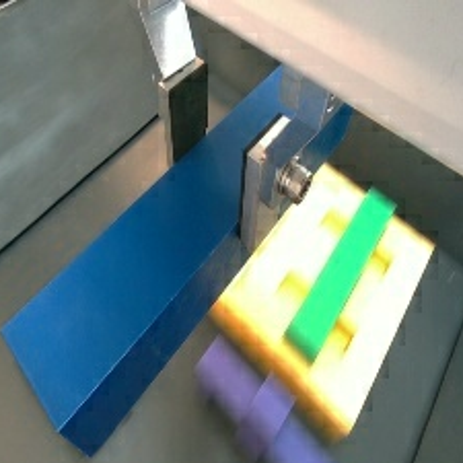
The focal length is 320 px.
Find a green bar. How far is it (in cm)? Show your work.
Location: (315, 322)
Edges: (298, 349), (382, 195)
Size in pixels = sqrt((382 - 298)^2 + (349 - 195)^2) = 175 px
True size ≈ 20.3 cm
Distance from the camera = focal length * true size / size in pixels = 320 * 20.3 / 175 = 37.1 cm
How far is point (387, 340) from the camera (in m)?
0.367
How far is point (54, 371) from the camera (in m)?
0.114
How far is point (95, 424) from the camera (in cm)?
12.5
